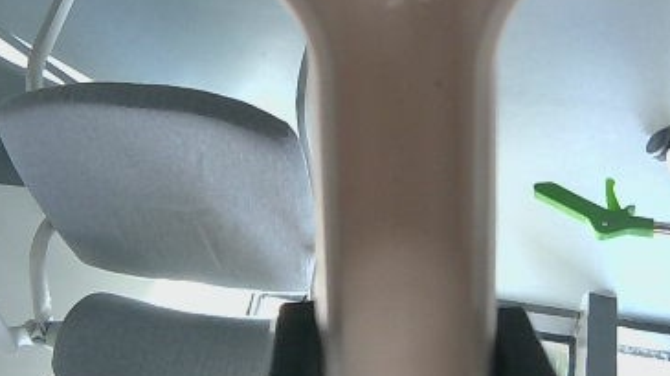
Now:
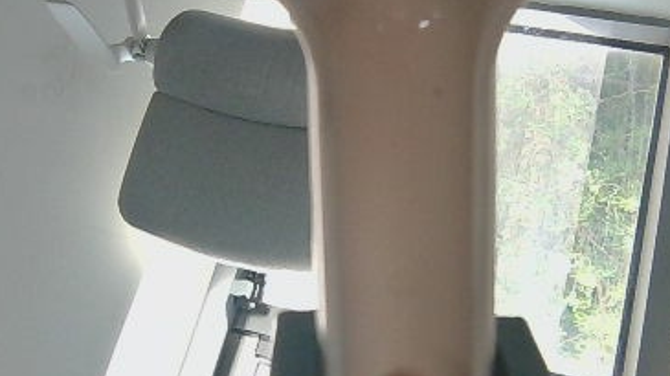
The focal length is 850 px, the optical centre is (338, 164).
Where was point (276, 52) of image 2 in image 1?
[185, 336]
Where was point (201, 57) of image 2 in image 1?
[105, 341]
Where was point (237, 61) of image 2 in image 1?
[144, 345]
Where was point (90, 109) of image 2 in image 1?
out of view
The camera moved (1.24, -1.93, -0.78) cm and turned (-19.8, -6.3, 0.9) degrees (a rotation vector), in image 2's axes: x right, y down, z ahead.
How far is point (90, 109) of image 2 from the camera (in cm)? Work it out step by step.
Same point in image 1: out of view, so can't triangulate
Depth ≈ 201.5 cm
